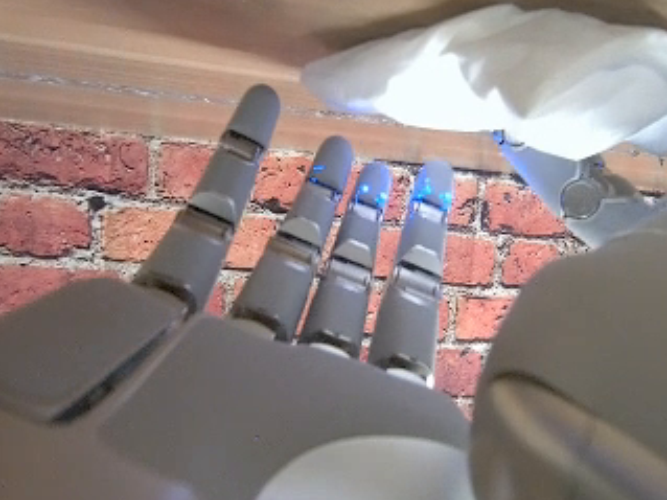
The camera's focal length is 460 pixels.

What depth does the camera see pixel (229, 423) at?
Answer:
About 6.2 centimeters.
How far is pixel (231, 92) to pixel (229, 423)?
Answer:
About 22.3 centimeters.
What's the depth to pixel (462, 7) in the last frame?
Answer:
About 11.3 centimeters.
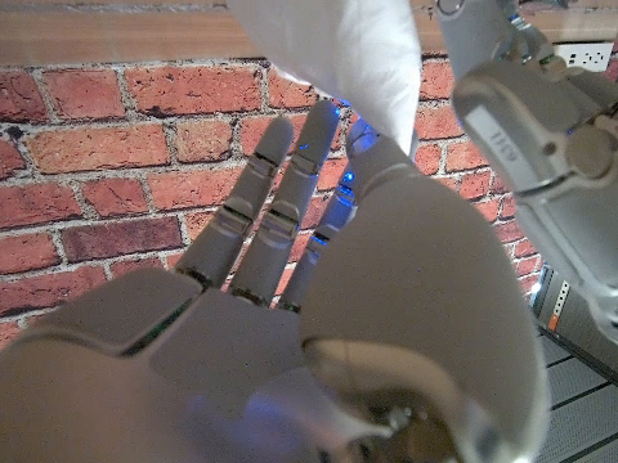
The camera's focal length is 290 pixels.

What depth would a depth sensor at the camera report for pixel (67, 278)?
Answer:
About 49.0 centimeters.
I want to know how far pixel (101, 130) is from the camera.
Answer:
About 43.0 centimeters.
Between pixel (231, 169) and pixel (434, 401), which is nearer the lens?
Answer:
Pixel (434, 401).
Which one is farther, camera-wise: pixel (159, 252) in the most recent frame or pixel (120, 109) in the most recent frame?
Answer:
Pixel (159, 252) in the most recent frame.
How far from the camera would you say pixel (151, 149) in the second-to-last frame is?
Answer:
About 52.1 centimeters.
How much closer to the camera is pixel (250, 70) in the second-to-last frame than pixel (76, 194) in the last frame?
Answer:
25.1 centimeters.
